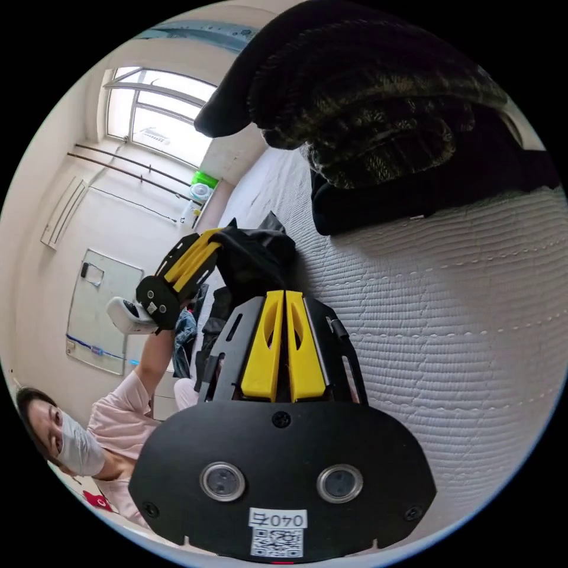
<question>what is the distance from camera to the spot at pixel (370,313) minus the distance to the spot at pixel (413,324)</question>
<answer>4.4 centimetres</answer>
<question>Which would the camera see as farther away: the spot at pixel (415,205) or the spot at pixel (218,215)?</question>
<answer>the spot at pixel (218,215)</answer>
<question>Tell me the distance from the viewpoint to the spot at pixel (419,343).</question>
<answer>12.6 centimetres</answer>
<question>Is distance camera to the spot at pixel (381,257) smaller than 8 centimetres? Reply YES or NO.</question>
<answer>NO</answer>
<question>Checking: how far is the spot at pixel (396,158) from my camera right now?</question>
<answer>10.4 centimetres</answer>
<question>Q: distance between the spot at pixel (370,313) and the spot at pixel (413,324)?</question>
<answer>5.4 centimetres</answer>
